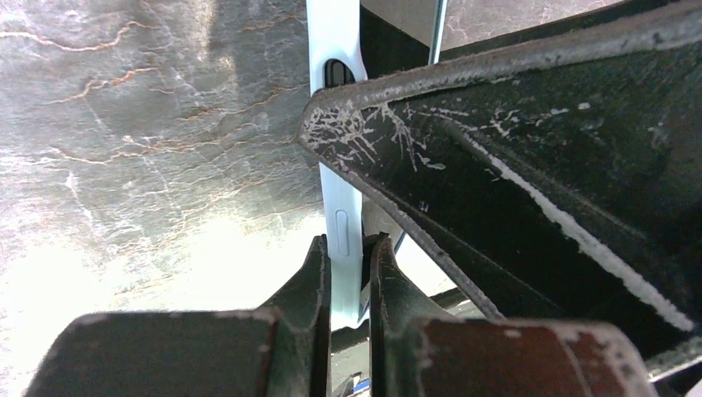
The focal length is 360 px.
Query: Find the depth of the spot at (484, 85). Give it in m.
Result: 0.063 m
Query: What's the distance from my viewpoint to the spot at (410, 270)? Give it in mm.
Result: 237 mm
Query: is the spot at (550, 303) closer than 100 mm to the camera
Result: Yes
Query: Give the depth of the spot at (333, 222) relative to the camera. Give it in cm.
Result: 10.4 cm
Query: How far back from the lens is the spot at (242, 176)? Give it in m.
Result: 0.133 m
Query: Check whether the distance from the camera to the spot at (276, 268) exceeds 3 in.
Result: Yes
